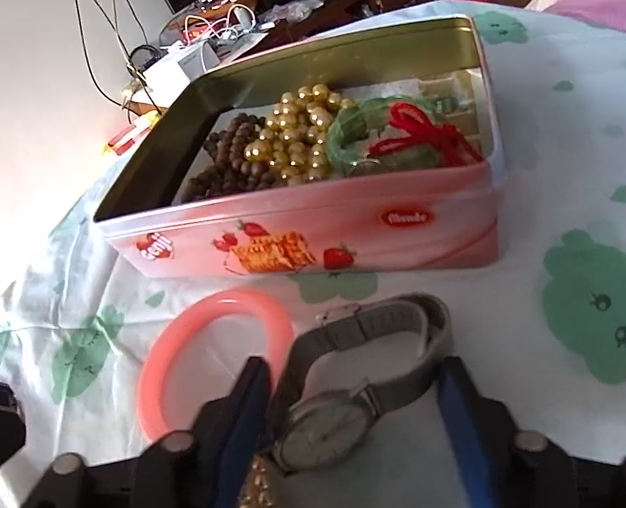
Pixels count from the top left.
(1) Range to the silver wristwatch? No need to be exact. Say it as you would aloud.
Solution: ten centimetres
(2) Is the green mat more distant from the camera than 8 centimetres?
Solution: no green mat visible
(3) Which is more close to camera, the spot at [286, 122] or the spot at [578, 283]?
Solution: the spot at [578, 283]
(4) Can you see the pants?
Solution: no
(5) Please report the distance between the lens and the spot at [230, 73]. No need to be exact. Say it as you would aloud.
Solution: twenty-six centimetres
